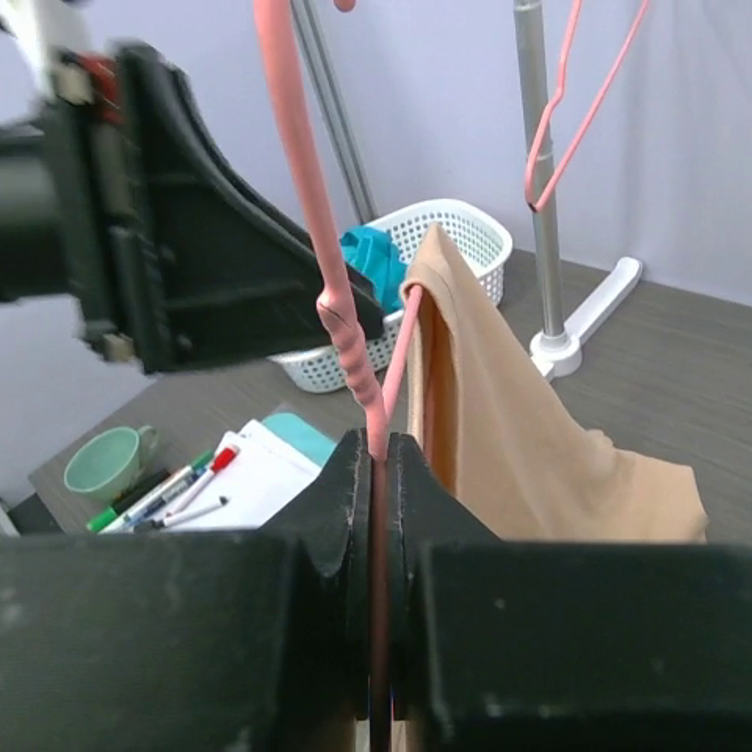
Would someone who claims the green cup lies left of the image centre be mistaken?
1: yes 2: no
2
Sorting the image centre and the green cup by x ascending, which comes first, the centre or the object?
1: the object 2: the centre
1
